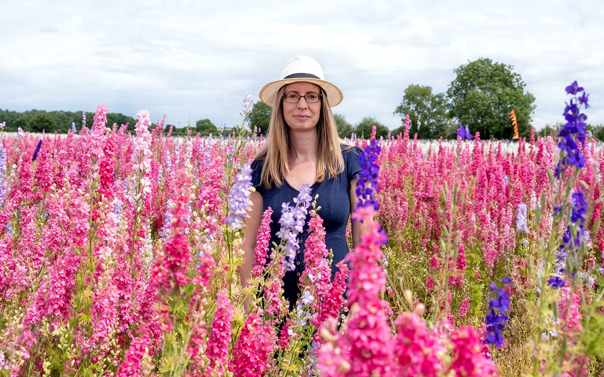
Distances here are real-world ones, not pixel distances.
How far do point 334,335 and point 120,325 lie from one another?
2055 mm

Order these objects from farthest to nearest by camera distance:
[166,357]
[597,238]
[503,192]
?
[503,192], [597,238], [166,357]

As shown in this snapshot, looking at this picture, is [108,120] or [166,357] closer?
[166,357]

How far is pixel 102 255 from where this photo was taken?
2.61 m

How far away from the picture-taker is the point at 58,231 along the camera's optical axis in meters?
3.19

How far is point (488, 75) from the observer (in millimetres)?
58969

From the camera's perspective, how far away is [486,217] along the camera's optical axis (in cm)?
584

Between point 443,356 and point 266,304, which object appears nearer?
point 443,356

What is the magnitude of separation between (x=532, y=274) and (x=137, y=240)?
2.71 meters

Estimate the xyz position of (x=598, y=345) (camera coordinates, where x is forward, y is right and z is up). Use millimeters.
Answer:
(1807, 1248, -660)

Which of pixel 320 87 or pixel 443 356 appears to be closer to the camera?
pixel 443 356

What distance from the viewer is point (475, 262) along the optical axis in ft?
17.2

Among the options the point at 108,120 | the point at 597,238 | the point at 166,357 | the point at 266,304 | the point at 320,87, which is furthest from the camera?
the point at 597,238

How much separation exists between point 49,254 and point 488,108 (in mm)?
59953

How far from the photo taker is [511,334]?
4590mm

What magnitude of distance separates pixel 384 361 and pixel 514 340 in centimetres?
418

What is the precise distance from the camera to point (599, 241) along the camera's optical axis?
18.4ft

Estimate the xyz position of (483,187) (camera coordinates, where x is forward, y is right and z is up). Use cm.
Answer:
(651, 276, 2)

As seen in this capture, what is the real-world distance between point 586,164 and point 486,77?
5842 centimetres

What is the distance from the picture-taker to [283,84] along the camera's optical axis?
13.5 ft

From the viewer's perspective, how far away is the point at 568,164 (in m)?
2.14

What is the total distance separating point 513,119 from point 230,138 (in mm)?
9075

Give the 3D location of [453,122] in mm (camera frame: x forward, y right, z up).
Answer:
(59344, 20938, 9065)
